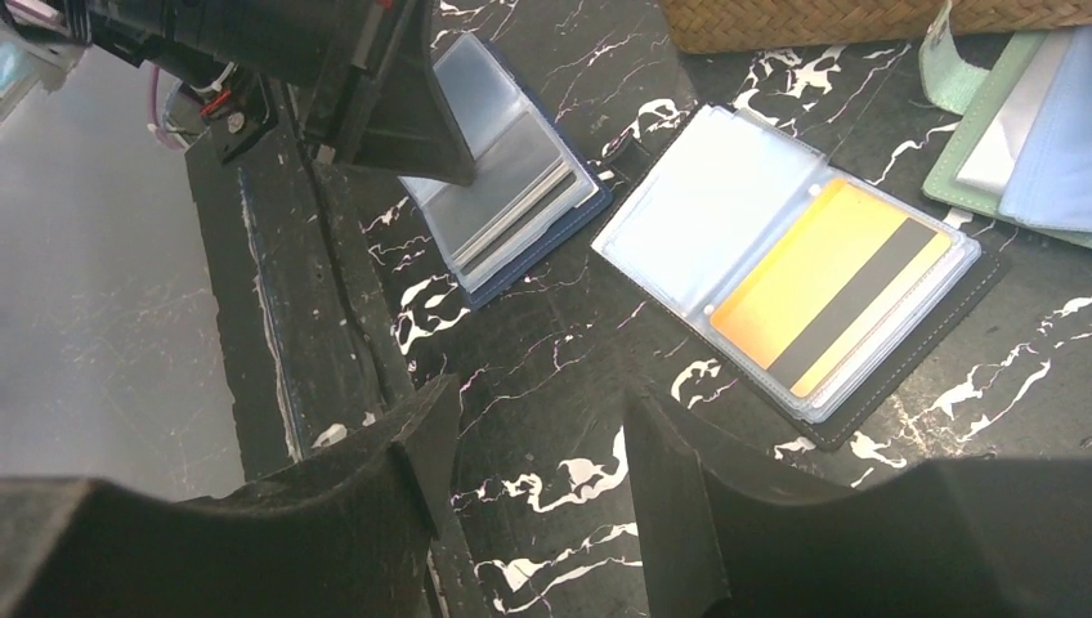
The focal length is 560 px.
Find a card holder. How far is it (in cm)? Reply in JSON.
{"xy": [801, 269], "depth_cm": 24.4}
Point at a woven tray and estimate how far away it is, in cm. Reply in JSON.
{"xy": [715, 25], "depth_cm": 27.2}
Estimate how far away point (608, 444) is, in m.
0.279
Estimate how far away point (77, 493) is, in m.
0.034
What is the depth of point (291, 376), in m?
0.395
